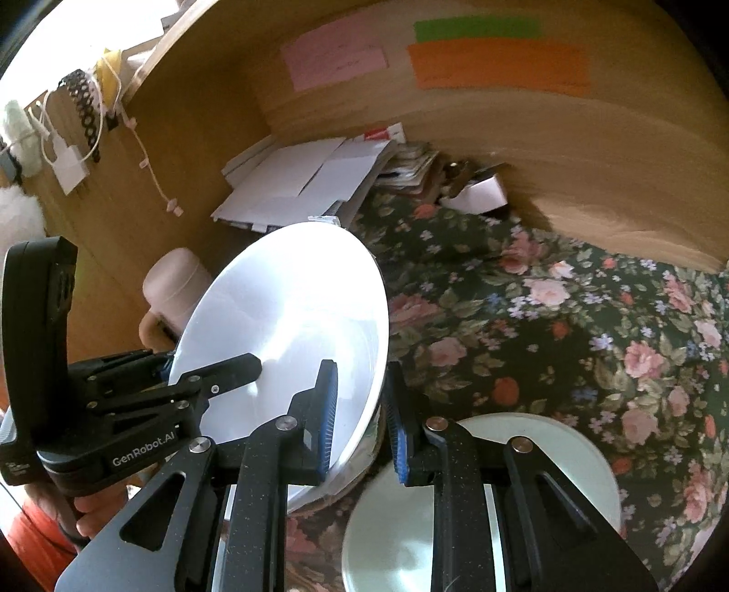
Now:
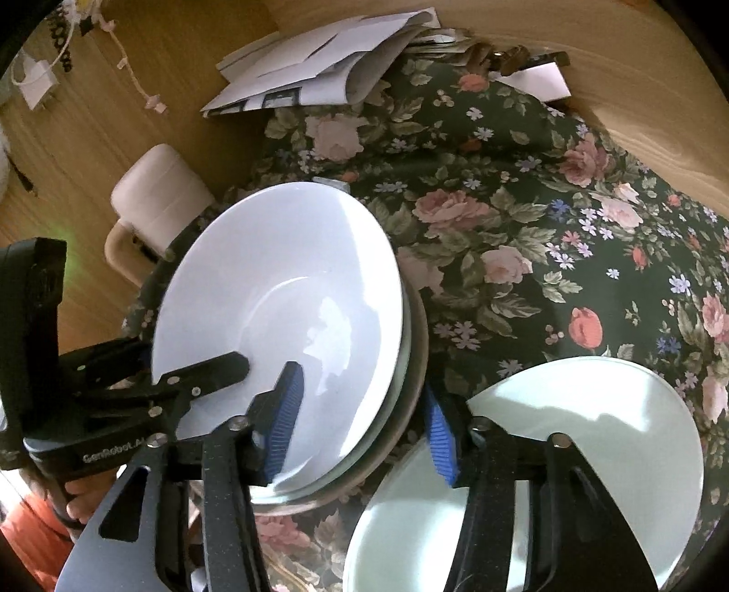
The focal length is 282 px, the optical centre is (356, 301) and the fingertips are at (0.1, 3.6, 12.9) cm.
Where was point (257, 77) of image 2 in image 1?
[259, 200]
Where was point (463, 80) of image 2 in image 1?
[417, 210]
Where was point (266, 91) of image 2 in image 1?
[268, 220]
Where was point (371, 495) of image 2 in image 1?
[352, 510]
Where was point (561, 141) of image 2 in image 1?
[496, 245]
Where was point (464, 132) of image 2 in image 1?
[419, 249]
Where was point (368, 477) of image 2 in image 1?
[353, 499]
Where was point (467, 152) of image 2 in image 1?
[423, 260]
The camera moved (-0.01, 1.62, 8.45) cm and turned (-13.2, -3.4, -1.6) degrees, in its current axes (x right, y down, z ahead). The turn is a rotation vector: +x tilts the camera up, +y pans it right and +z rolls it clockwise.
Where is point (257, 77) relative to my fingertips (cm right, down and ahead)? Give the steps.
Same point in image 1: (259, 200)
Lens distortion: too large to triangulate
Depth ≈ 18.4 cm
Right of the camera ≈ -9.0 cm
Down from the camera ≈ -20.4 cm
Offset = (right, down, depth) - fingertips = (-9.0, -20.4, 18.4) - (0.1, 3.6, 12.9) = (-9.1, -24.0, 5.5) cm
Between the fingers? no
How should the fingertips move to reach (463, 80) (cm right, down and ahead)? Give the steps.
Same point in image 1: (417, 210)
Lens distortion: too large to triangulate
Depth ≈ 14.7 cm
Right of the camera ≈ 7.8 cm
Down from the camera ≈ -16.2 cm
Offset = (right, down, depth) - fingertips = (7.8, -16.2, 14.7) - (0.1, 3.6, 12.9) = (7.7, -19.8, 1.8) cm
Between the fingers? no
